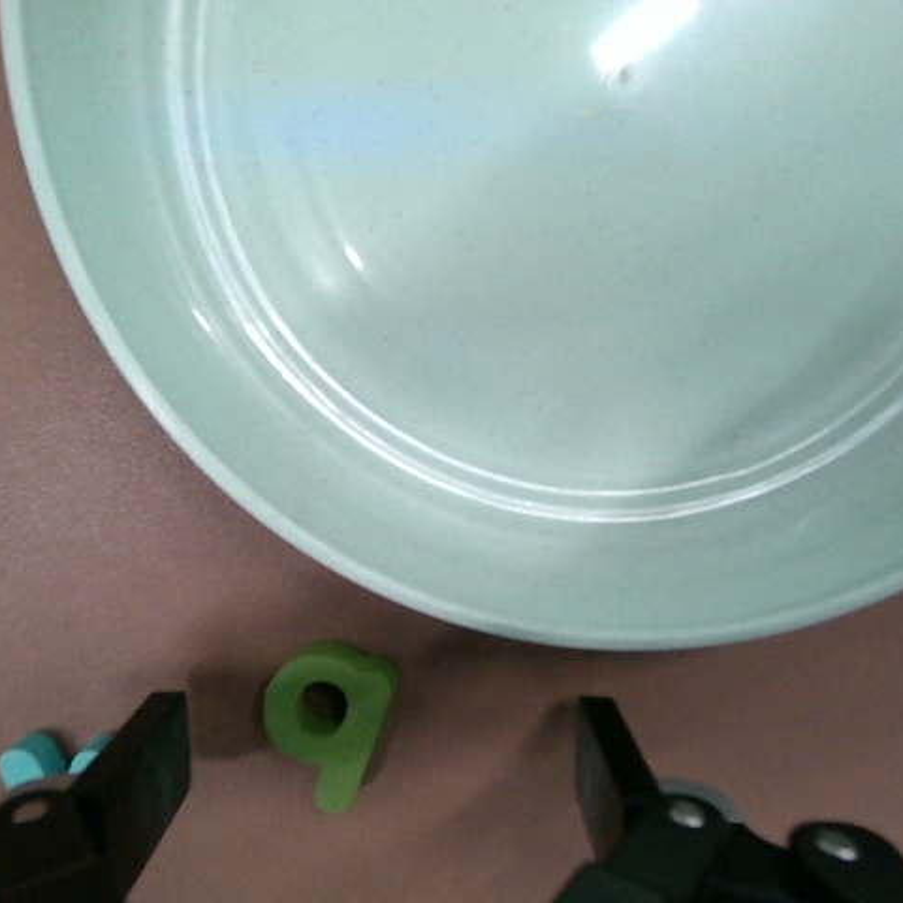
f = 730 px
**Question:** Estimate how far the green plate @ (602, 324) sits to the left or right of the gripper tips.
(A) right: 42 millimeters
(B) left: 42 millimeters
**Answer:** A

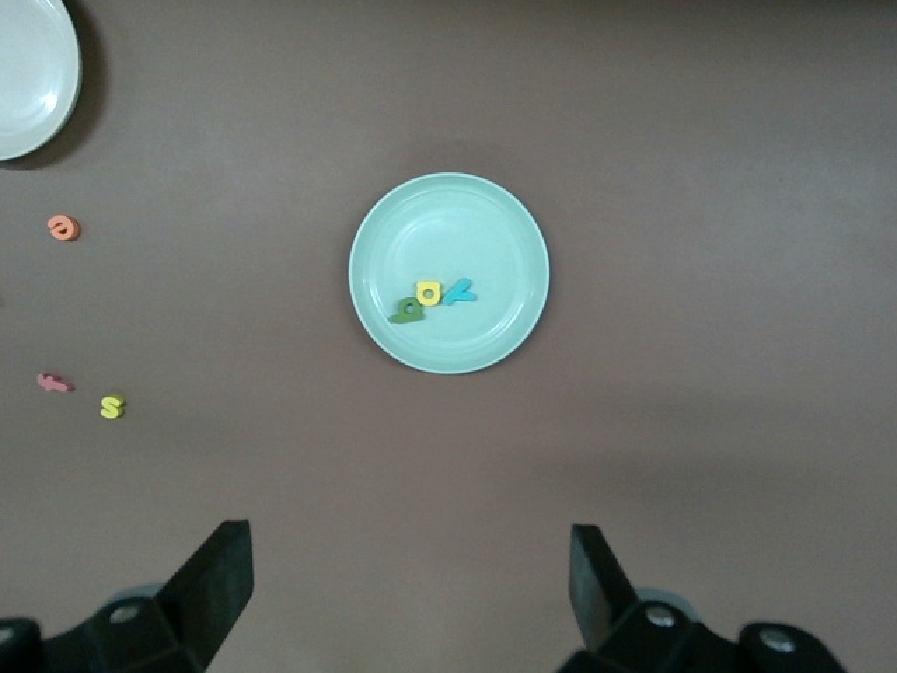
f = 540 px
**Question:** Estimate how far the blue plate @ (446, 227) sits to the left or right of the gripper tips.
**Answer:** right: 9 millimeters

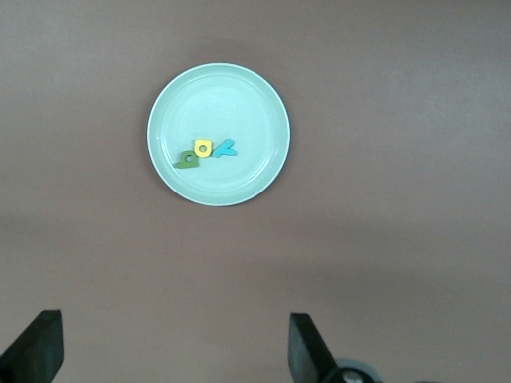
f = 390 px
**Question:** Estimate how far the blue plate @ (217, 102) sits to the left or right of the gripper tips.
(A) right: 31 millimeters
(B) left: 31 millimeters
**Answer:** A

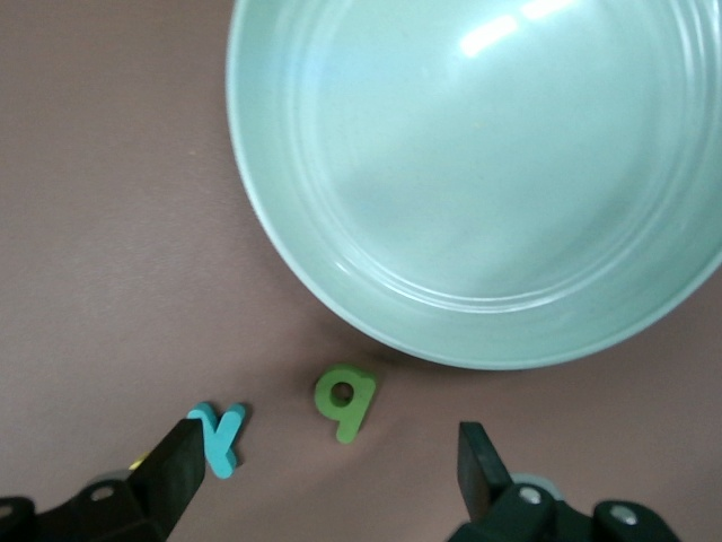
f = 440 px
**Question:** Estimate how far the blue plate @ (485, 177) sits to the left or right of the gripper tips.
(A) left: 60 millimeters
(B) right: 60 millimeters
**Answer:** B

